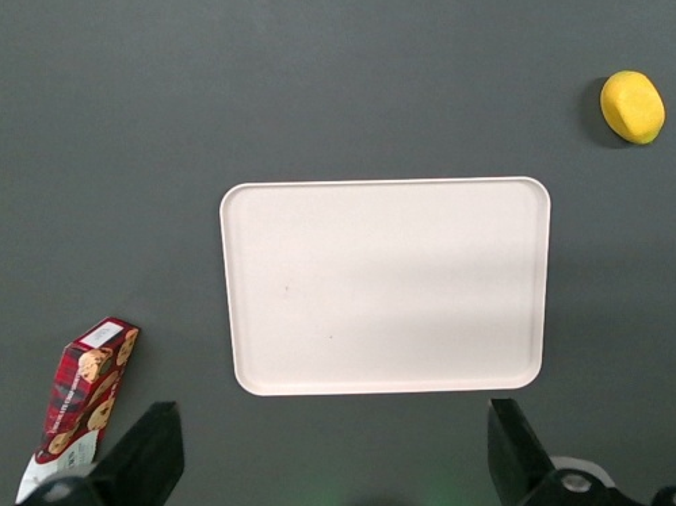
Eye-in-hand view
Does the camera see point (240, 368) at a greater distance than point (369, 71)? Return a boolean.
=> true
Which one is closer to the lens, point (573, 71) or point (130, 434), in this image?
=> point (130, 434)
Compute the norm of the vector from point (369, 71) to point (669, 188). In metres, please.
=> 0.372
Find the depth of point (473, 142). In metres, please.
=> 0.580
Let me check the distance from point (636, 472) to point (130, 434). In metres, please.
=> 0.740
